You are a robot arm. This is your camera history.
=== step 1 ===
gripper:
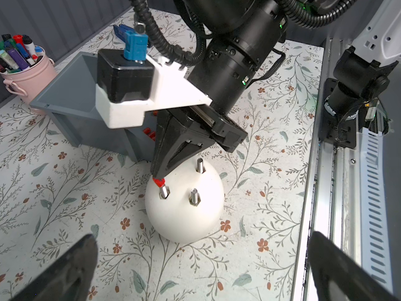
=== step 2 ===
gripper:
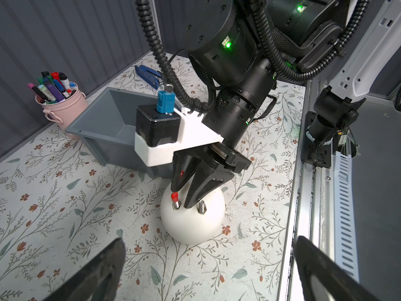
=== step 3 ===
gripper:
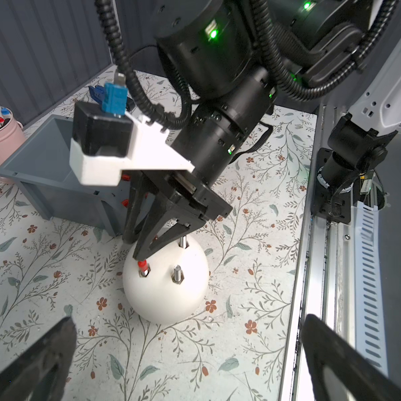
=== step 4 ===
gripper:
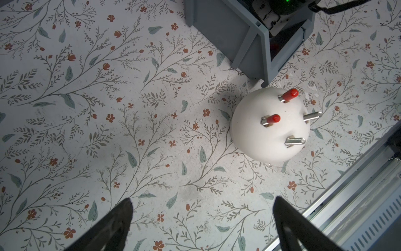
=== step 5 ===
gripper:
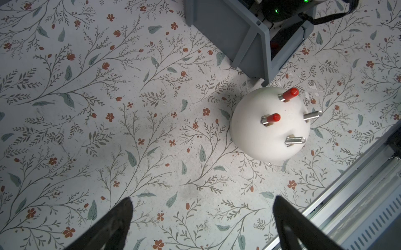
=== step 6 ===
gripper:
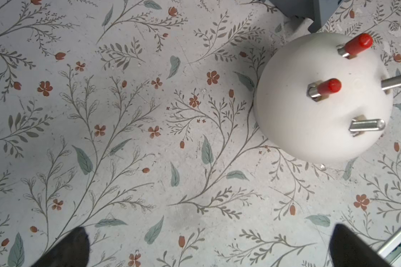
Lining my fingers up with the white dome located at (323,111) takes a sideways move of 9 cm to the right.
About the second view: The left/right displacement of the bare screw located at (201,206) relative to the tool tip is 1 cm to the left.
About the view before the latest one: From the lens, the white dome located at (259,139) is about 20 cm away.
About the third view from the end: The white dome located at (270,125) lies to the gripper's right.
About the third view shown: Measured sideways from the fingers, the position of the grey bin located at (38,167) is 27 cm to the left.
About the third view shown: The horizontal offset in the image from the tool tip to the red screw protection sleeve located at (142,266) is 5 cm to the left.
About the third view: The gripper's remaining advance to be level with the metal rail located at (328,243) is 28 cm.
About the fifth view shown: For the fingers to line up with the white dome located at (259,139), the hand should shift 8 cm to the right.
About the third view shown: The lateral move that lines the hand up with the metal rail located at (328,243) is 27 cm to the right.
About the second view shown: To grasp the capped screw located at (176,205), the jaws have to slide left.
